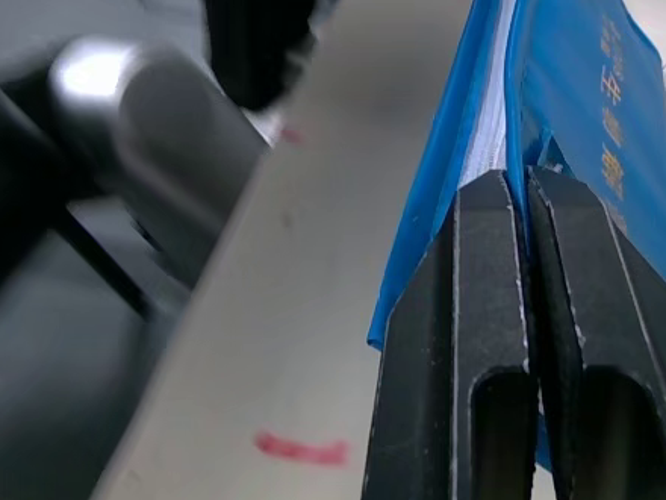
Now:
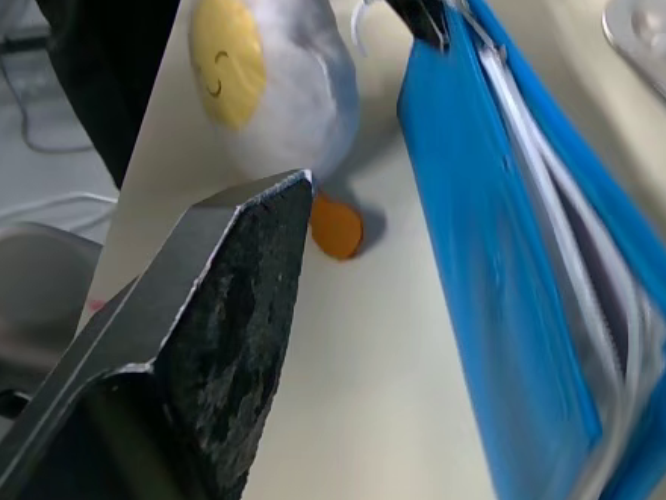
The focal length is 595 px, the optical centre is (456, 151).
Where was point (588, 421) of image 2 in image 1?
moved
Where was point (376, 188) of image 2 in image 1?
hidden
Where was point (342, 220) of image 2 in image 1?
hidden
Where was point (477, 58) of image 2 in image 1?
moved
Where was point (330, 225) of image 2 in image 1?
hidden
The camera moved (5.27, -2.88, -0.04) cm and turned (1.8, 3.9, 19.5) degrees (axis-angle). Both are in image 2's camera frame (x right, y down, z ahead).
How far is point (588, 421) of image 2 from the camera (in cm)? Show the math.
Match in image 1: it moved, so can't triangulate
Depth: about 9.7 cm
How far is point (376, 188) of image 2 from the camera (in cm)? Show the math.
Match in image 1: hidden, so can't triangulate
Depth: about 22.0 cm
